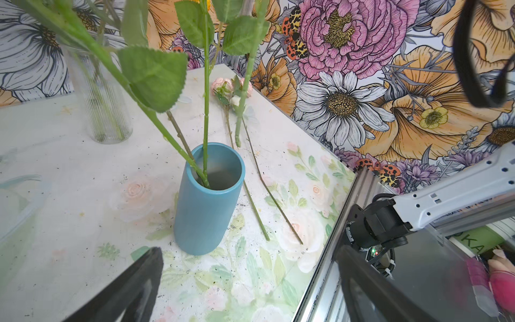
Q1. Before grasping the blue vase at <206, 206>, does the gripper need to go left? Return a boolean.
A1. true

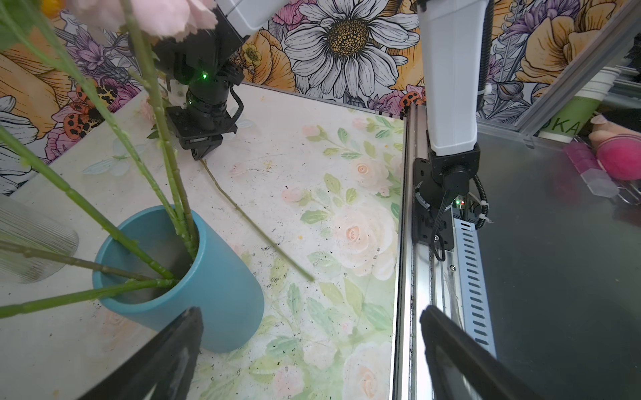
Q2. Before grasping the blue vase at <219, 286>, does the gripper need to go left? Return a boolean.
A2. true

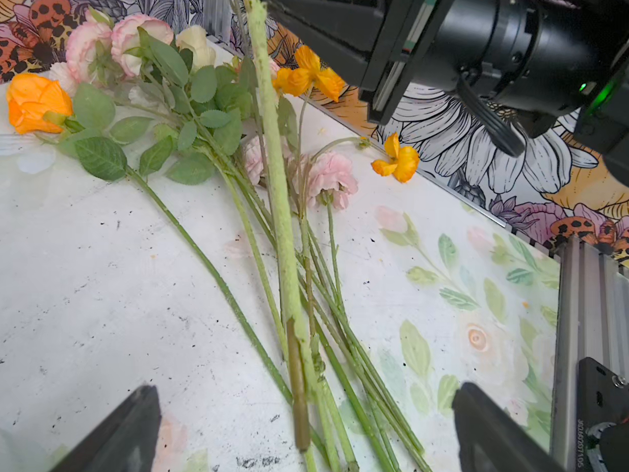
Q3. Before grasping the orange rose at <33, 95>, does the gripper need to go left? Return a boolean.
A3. true

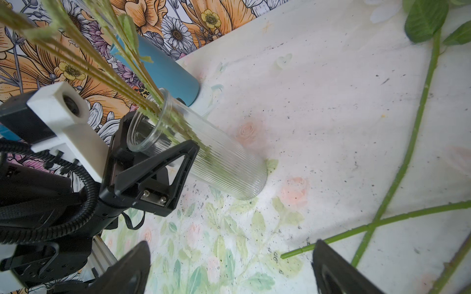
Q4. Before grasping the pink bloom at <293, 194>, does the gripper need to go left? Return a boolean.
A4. false

